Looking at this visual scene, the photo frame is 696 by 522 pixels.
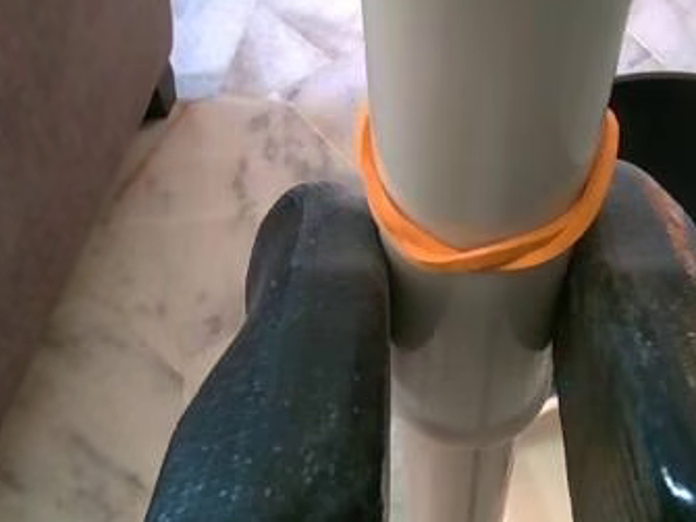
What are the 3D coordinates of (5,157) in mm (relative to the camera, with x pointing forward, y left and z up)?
(796, 314, 97)

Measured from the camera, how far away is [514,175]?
6.9 centimetres

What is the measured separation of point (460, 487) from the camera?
4.84 inches

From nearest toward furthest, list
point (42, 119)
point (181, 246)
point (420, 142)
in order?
1. point (420, 142)
2. point (42, 119)
3. point (181, 246)

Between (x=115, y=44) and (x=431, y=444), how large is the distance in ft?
3.102

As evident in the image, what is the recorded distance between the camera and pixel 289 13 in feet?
4.467

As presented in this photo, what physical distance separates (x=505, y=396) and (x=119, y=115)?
97.4 cm

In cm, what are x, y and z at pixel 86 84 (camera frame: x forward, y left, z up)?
(91.9, 28.0, 19.1)

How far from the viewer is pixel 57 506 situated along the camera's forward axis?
925 millimetres

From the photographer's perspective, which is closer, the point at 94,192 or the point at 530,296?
the point at 530,296

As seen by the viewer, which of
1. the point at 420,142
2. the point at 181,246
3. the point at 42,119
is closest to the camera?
the point at 420,142

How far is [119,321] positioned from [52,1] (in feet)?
1.251

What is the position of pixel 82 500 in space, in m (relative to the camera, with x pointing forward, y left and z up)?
(0.922, 0.272, -0.244)

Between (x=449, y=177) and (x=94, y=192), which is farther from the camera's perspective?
(x=94, y=192)

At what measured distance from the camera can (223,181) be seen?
1.152 metres

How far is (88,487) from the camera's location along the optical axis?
92.8 centimetres

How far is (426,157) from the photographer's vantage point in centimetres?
6.9

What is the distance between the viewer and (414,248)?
0.078 m

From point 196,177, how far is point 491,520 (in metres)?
1.068

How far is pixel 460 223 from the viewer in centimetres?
7.3

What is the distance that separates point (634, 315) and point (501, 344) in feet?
0.072

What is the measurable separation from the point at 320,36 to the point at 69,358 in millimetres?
611
